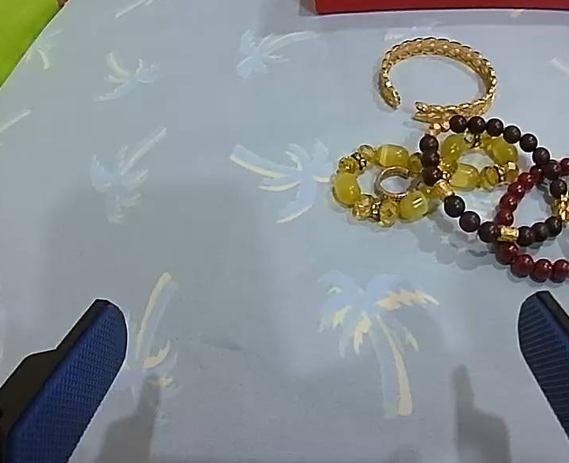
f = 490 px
What distance is the spot at (213, 305) from the camera at?
1: 0.108 meters
2: 0.065 meters
3: 0.180 meters
4: 0.039 meters
3
In this image, is the spot at (557, 33) over 0.1 meters away from the camera?
1: Yes
2: No
1
Estimate the camera's range to the spot at (549, 446).
1: 0.068 meters
2: 0.132 meters
2
Could you estimate how far the spot at (408, 54) is from the camera?
1: 0.374 meters
2: 0.155 meters
3: 0.240 meters
4: 0.581 meters
3
At what distance from the camera does the spot at (249, 159) appear?
1: 0.216 meters
2: 0.459 meters
1
Given 0.59 meters, is the spot at (61, 84) nearer the camera than that?
1: No
2: Yes
2
